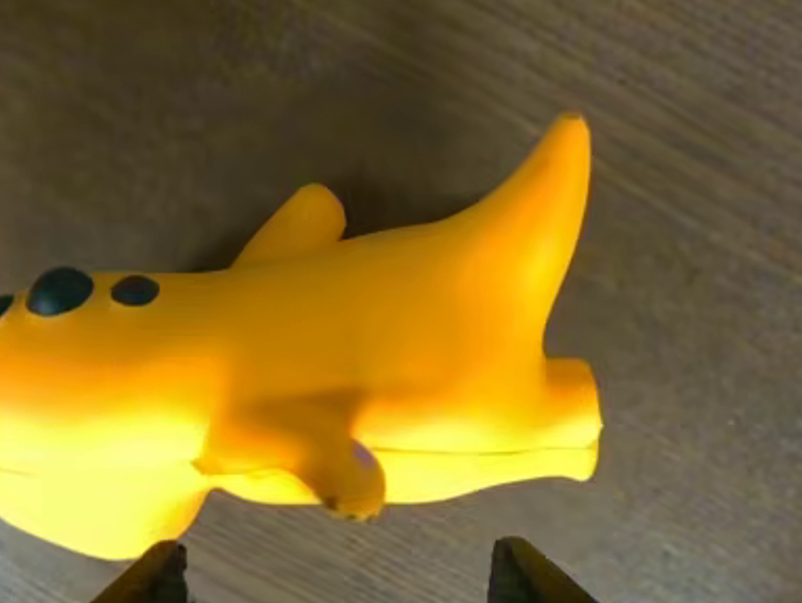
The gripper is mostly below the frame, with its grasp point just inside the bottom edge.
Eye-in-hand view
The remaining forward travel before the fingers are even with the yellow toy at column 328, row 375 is 2 in.
